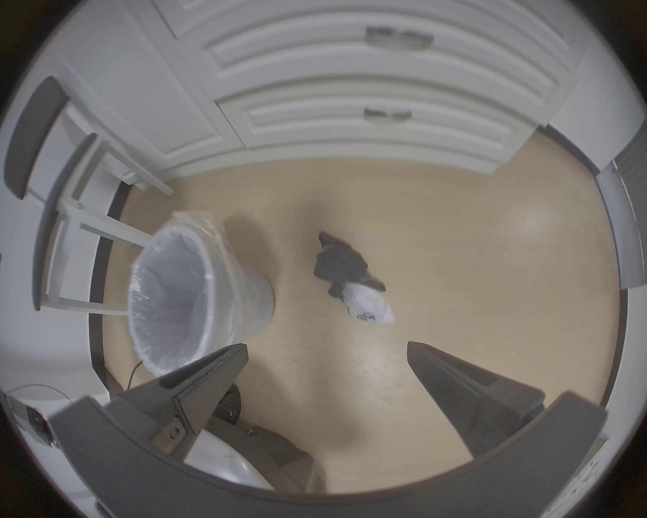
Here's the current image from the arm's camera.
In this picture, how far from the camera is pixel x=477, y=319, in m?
about 0.336 m

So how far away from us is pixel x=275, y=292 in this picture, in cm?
about 42.2 cm

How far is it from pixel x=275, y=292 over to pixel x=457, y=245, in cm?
about 48.5 cm

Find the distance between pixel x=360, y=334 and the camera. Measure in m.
about 0.373 m

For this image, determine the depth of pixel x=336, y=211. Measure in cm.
about 45.0 cm

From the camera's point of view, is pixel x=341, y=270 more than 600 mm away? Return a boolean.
false

